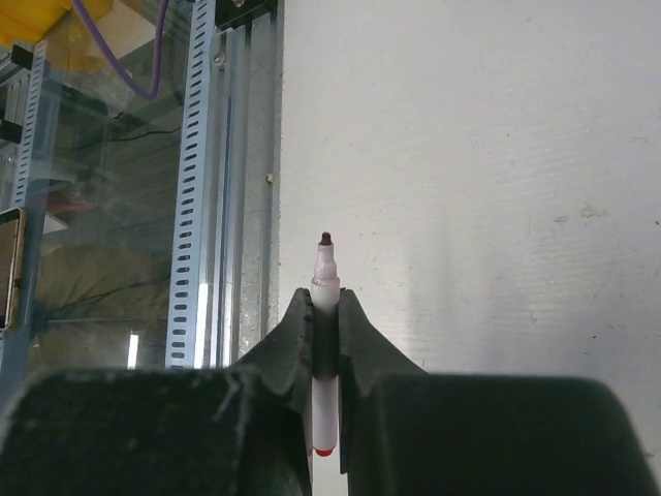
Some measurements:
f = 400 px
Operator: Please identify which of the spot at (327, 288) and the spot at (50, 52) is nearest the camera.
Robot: spot at (327, 288)
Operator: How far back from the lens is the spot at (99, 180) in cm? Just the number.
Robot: 48.0
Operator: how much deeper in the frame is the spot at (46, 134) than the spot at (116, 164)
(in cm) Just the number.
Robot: 9.6
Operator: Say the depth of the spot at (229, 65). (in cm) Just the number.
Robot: 37.4
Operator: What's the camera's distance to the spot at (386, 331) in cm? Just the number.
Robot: 25.3
